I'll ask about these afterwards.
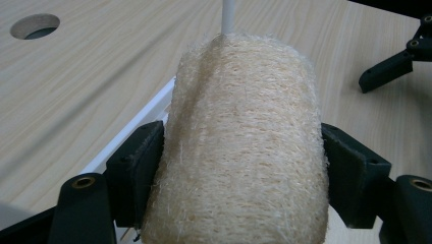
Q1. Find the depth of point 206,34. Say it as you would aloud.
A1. Twenty-five centimetres.

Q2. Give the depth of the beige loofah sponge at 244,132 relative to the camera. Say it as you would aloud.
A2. Seven centimetres.

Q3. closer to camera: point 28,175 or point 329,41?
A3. Point 28,175.

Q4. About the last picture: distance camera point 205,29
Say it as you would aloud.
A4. Twenty-six centimetres.

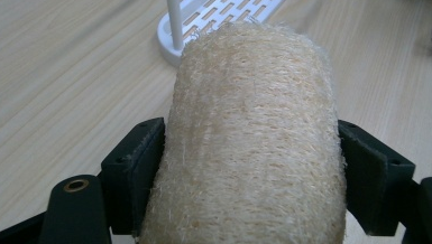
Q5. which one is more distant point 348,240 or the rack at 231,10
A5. The rack at 231,10.

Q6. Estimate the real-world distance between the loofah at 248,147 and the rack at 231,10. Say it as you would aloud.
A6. Twenty centimetres.

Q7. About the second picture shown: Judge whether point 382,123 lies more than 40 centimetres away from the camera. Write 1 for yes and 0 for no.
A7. 0

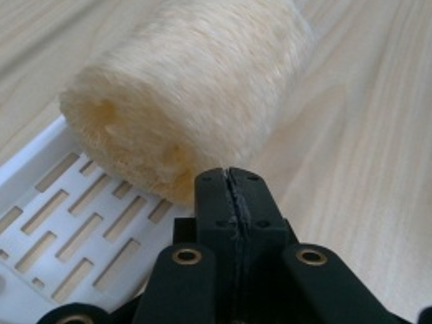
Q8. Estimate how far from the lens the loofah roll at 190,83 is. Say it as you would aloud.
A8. Ten centimetres.

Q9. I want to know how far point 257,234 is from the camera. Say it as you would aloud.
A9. Eight centimetres.

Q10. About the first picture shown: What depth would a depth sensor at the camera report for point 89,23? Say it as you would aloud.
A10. Twenty-five centimetres.

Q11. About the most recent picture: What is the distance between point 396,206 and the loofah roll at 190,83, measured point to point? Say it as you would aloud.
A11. Eleven centimetres.

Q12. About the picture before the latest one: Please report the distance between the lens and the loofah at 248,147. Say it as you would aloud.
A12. Six centimetres.

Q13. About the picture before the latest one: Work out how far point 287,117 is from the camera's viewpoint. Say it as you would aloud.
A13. Seven centimetres.

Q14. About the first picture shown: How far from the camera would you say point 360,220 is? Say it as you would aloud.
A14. Seven centimetres.

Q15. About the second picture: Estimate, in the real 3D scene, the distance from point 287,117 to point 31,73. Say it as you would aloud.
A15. Twenty-one centimetres.

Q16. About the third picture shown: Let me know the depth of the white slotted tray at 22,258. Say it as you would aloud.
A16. Thirteen centimetres.

